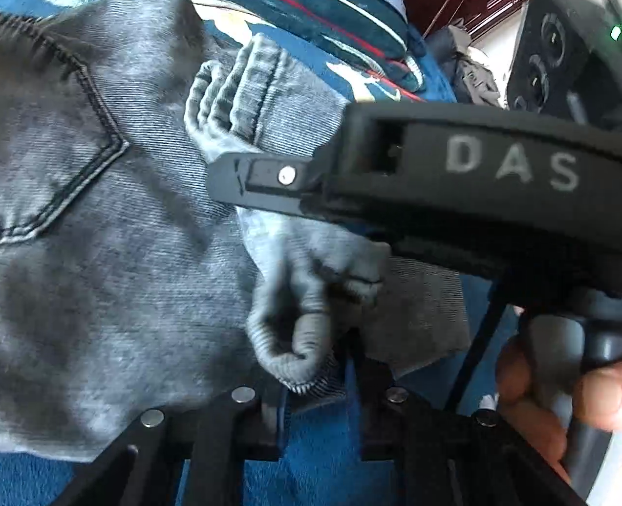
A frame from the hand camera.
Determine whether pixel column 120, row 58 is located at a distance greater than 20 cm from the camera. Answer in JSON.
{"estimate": false}
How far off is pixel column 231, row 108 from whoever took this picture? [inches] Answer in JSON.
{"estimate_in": 4.7}
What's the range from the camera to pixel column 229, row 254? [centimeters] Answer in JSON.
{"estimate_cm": 11.5}
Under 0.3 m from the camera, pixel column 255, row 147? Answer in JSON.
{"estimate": true}
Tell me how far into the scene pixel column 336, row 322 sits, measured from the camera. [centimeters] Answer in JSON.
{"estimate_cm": 11.4}
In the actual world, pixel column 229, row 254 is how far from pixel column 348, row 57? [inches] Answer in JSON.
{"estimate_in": 11.3}
